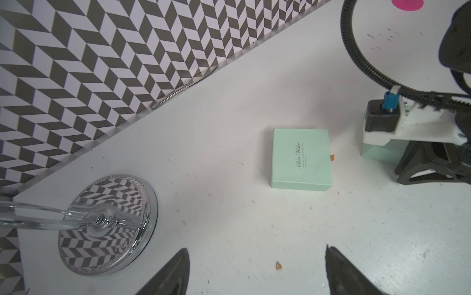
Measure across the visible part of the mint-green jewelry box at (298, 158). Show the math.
True span ≈ 8.6 cm
Edge pixels: (272, 158), (330, 160)
Span in pixels = √((330 − 272)² + (160 − 158)²) = 58 px
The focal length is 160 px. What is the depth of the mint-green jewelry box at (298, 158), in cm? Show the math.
Depth = focal length × true span / span in pixels = 160 × 8.6 / 58 = 23.7 cm
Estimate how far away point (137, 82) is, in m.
0.335
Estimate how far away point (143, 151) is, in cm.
33.4
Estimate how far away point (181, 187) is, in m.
0.296
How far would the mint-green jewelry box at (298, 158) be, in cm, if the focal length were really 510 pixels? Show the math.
Depth = focal length × true span / span in pixels = 510 × 8.6 / 58 = 75.6 cm
